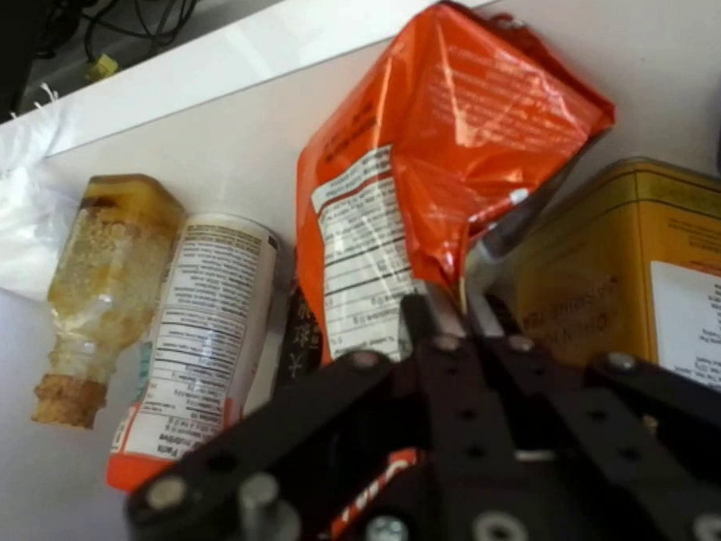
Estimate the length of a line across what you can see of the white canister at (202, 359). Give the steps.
Actual size ≈ 5.1 cm
Edges: (152, 343), (254, 377)
Size in the image = √((254 - 152)² + (377 - 343)²) = 108 px
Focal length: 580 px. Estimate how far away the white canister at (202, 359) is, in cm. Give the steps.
Distance = focal length × actual size / size in the image = 580 × 5.1 / 108 = 27.4 cm
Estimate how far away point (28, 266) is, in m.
0.31
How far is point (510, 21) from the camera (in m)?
0.16
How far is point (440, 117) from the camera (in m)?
0.16
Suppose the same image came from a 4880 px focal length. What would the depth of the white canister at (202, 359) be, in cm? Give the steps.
Distance = focal length × actual size / size in the image = 4880 × 5.1 / 108 = 230.4 cm
